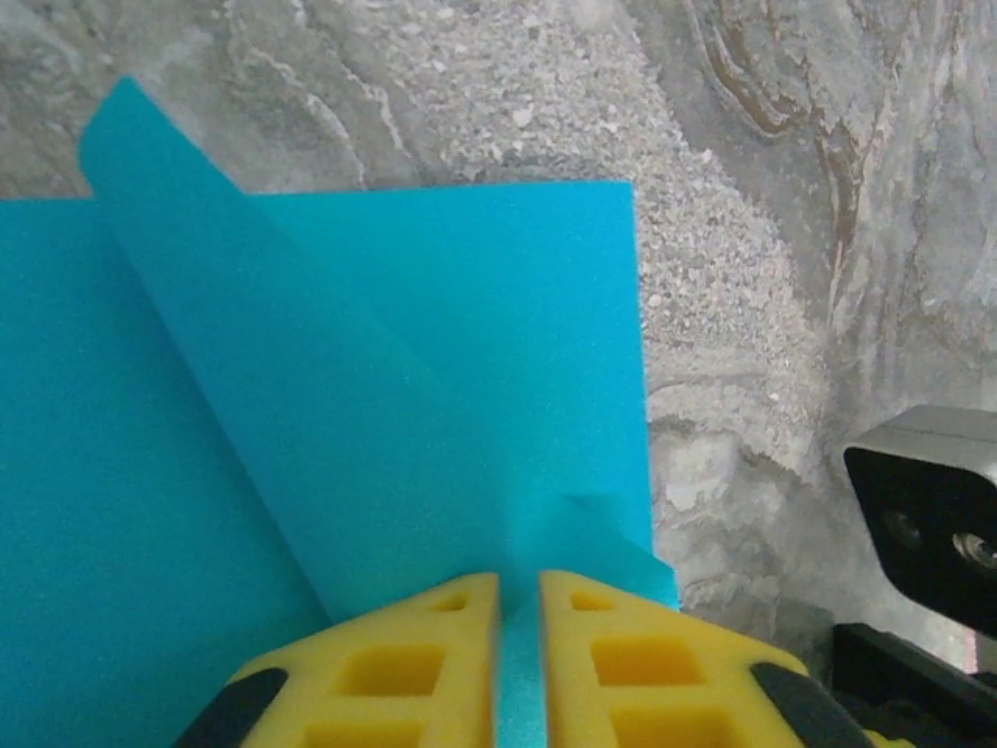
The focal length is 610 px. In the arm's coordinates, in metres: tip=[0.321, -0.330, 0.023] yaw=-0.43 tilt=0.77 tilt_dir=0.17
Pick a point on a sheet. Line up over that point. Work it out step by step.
Sheet: at (391, 391)
Spot straight below the gripper: (514, 605)
Offset right in the image ≈ -0.022 m
Offset up in the image ≈ 0.034 m
Image right, in the arm's axes = (cos(yaw), sin(yaw)) = (cos(-0.43), sin(-0.43)) = (0.909, -0.417)
Image up, in the arm's axes = (-sin(yaw), cos(yaw)) = (0.417, 0.909)
Move = offset right × image right + offset up × image up = -0.022 × (0.909, -0.417) + 0.034 × (0.417, 0.909) = (-0.006, 0.040) m
Goal = tip + move = (0.321, -0.330) + (-0.006, 0.040) = (0.315, -0.290) m
Length of the move = √((-0.006)² + 0.040²) = 0.040 m
Lined up already (within 0.02 m)? 0.040 ≥ 0.02, so no
